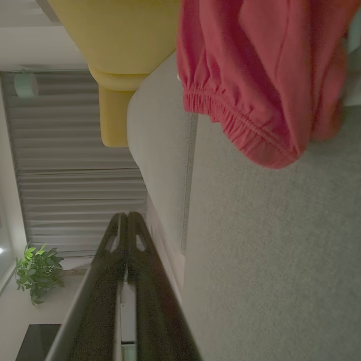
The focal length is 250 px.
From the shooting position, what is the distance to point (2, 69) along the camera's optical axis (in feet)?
9.613

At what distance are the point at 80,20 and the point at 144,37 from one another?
0.193m

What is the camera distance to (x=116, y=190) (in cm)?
378.9

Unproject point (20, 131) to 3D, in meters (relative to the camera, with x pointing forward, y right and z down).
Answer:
(3.251, -2.293, -0.731)

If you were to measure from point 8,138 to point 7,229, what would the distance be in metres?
1.495

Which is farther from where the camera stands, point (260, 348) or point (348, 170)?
point (260, 348)

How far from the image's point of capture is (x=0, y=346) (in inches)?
88.09

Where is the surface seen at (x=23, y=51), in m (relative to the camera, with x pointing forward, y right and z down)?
(2.078, -1.405, -1.186)

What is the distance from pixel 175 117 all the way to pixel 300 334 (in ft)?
1.752

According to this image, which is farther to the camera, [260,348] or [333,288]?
[260,348]

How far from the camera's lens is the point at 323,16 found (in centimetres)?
11.0

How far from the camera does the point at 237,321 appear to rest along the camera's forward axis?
0.809 feet

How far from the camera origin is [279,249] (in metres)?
0.197

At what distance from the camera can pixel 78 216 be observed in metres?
3.755

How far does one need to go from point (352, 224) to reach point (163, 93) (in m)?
0.680

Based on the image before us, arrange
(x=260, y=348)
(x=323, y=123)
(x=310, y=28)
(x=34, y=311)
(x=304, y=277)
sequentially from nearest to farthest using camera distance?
(x=310, y=28), (x=323, y=123), (x=304, y=277), (x=260, y=348), (x=34, y=311)

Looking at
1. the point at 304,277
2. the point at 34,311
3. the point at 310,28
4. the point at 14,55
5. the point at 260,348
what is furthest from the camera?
the point at 34,311

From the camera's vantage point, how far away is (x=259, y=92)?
140 millimetres

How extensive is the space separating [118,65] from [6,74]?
2896 millimetres

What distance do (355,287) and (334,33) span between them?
0.120m

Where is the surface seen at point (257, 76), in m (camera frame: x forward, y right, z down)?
(0.138, 0.037, -0.052)

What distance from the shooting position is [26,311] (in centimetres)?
273.0

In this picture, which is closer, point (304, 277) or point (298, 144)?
point (298, 144)
